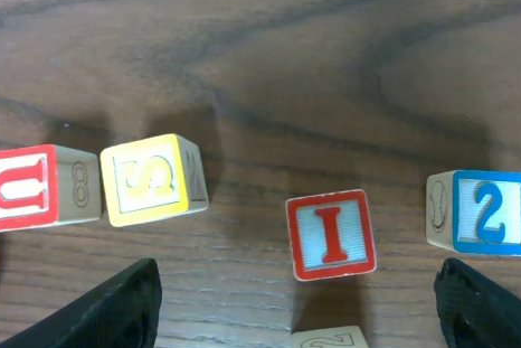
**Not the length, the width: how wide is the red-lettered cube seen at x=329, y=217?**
Best guess: 29 mm.

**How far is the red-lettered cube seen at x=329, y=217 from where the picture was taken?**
Close to 131 mm.

